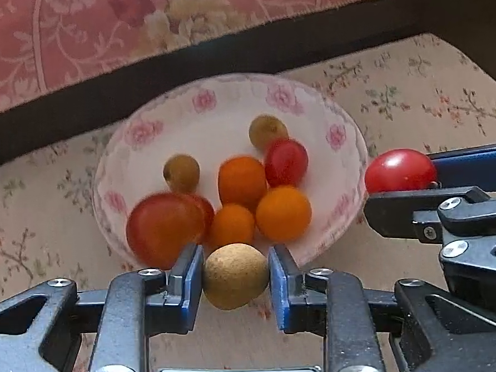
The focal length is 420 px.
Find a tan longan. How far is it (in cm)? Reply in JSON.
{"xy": [235, 274], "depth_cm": 13.7}
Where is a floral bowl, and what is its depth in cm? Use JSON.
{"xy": [343, 138], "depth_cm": 27.9}
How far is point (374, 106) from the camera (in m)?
0.33
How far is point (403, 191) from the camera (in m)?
0.15
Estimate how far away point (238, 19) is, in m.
0.34
